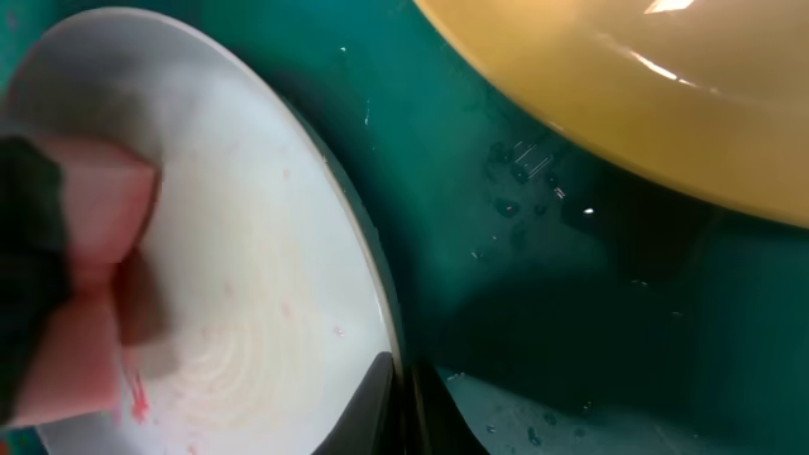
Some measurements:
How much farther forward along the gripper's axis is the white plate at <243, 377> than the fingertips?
2.6 cm.
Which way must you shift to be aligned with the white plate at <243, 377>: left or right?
The white plate at <243, 377>? left.
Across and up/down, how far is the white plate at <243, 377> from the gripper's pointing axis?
Move 5.0 cm to the left and 2.7 cm down.
